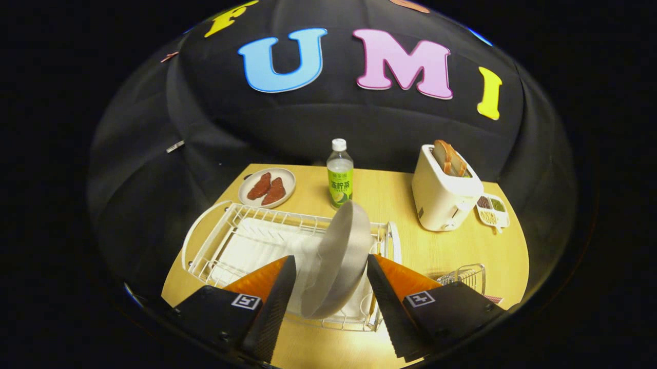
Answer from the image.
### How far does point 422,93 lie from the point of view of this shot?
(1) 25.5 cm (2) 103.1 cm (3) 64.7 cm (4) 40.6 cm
4

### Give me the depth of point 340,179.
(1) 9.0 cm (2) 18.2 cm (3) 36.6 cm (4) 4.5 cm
3

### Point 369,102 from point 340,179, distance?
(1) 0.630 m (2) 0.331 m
2

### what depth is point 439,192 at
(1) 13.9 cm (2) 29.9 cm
2

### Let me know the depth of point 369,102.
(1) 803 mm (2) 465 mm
2

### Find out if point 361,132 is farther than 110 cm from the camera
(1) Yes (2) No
2

